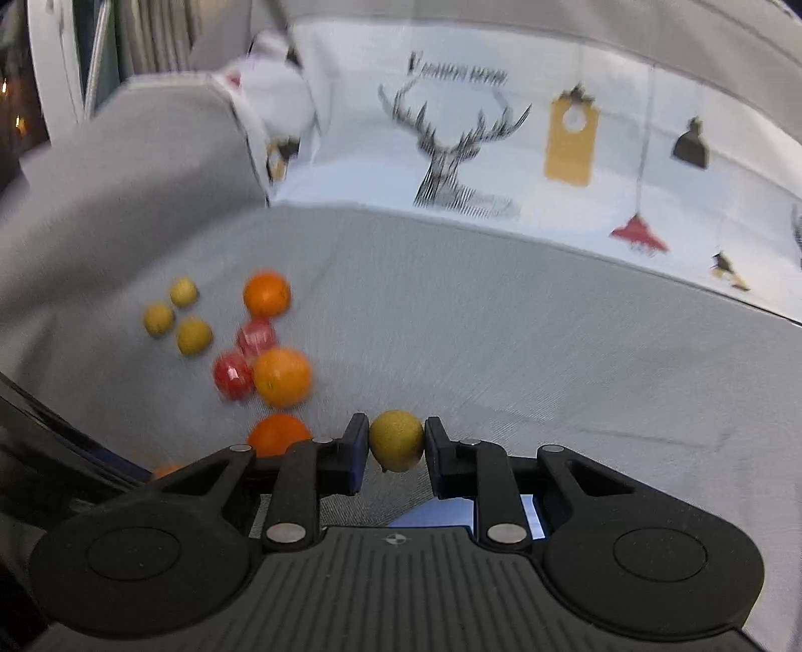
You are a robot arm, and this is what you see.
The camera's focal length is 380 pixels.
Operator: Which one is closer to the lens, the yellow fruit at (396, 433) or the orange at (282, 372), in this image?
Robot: yellow fruit
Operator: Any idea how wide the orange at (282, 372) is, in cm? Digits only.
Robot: 3.8
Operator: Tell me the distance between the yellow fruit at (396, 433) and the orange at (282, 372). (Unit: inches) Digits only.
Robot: 4.8
